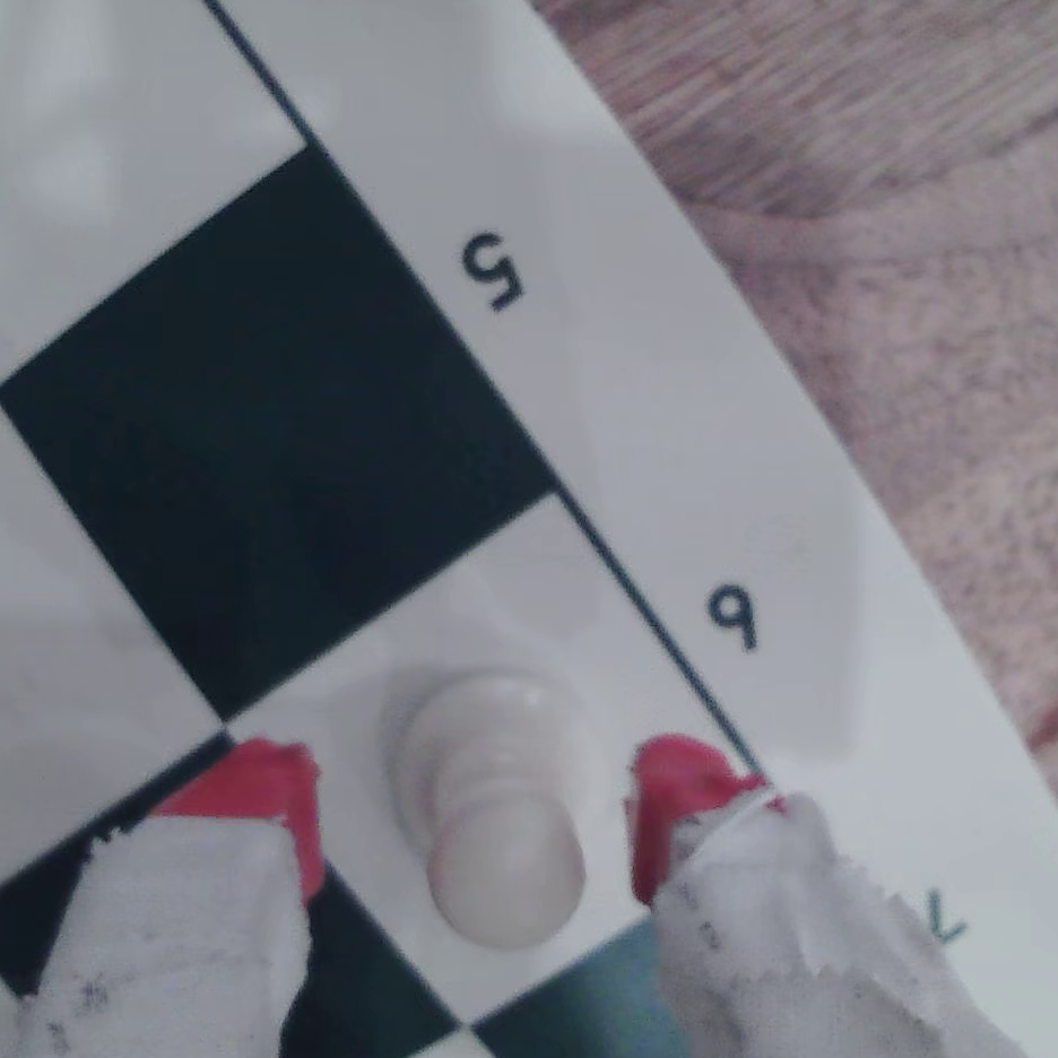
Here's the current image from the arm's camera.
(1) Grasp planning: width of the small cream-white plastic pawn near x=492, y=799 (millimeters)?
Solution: 18 millimeters
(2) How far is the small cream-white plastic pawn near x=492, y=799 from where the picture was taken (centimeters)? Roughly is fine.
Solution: 10 centimeters
